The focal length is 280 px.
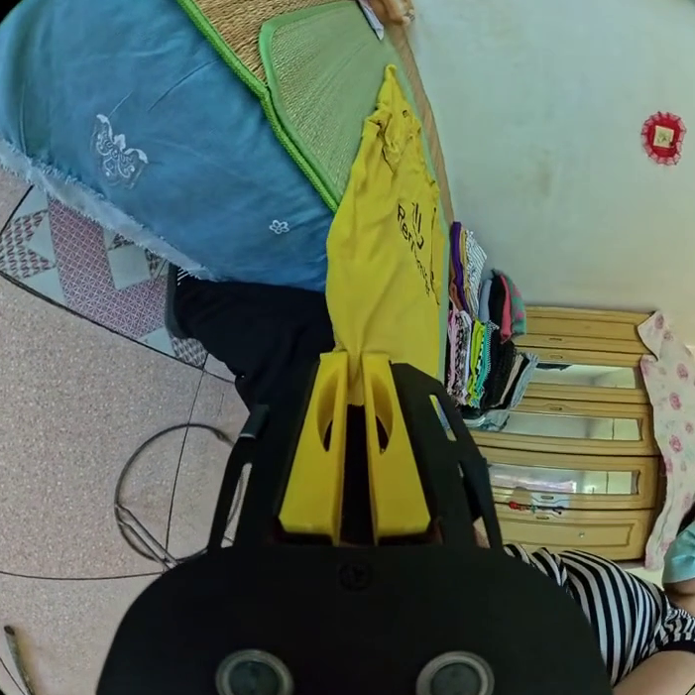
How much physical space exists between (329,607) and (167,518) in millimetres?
923

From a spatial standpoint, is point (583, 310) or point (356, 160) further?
point (583, 310)

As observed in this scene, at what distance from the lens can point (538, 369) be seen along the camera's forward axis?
1830 mm

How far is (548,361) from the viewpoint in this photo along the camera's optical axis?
1756 mm

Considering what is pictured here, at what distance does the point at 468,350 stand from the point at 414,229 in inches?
29.28

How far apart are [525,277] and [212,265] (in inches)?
81.36

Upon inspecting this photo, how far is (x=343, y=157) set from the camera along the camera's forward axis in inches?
12.14

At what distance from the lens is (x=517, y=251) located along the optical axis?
1.560 m

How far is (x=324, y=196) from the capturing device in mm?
277

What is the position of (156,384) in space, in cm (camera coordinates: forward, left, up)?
(64.2, 51.6, -9.2)

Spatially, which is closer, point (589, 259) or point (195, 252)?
point (195, 252)

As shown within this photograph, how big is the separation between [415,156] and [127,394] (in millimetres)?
999

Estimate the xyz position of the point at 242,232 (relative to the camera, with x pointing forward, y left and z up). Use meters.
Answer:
(0.322, 0.133, 0.146)

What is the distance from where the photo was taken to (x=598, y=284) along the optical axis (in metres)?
1.514

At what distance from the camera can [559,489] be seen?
143.4 cm

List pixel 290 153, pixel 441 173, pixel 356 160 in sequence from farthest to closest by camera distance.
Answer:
pixel 441 173, pixel 356 160, pixel 290 153

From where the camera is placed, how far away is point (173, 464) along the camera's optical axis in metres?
0.678

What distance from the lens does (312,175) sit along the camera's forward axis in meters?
0.255

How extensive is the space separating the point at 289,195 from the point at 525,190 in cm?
146.8

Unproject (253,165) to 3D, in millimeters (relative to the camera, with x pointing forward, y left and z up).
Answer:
(229, 91, 177)

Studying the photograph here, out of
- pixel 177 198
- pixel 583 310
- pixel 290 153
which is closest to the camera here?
pixel 290 153

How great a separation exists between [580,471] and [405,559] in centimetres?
228.7

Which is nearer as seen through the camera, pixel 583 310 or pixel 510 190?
pixel 510 190
